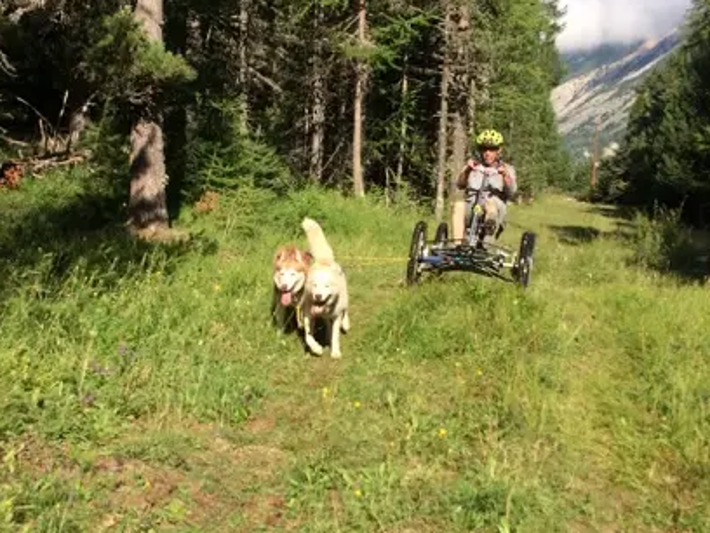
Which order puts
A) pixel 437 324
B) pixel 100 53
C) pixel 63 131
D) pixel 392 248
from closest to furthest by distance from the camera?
pixel 437 324, pixel 100 53, pixel 392 248, pixel 63 131

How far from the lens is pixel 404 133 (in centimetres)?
2712

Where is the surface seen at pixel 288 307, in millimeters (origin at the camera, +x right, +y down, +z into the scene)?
(-812, 494, 8065)

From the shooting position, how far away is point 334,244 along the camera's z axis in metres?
13.3

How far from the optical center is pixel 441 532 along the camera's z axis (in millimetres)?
4566

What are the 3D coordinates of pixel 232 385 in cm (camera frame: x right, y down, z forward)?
(-115, 112, 623)

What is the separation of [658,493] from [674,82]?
56.0 metres

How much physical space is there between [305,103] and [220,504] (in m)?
24.6

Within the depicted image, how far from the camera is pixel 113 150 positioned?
1509 centimetres

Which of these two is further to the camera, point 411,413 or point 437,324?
point 437,324

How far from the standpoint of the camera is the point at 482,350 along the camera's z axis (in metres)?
6.99

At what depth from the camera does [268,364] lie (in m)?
7.03

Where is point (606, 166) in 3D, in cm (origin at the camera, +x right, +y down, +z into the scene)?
(2649, -1057, 7260)

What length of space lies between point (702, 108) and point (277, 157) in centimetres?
3669

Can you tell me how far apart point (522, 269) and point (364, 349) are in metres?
2.64

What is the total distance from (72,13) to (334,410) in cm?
971

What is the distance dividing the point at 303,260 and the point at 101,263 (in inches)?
111

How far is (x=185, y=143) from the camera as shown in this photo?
590 inches

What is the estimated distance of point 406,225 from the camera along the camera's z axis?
16529mm

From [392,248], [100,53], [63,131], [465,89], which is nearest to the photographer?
[100,53]

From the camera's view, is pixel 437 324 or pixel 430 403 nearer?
pixel 430 403

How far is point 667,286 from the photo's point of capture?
10.9 meters

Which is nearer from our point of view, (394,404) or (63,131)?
(394,404)
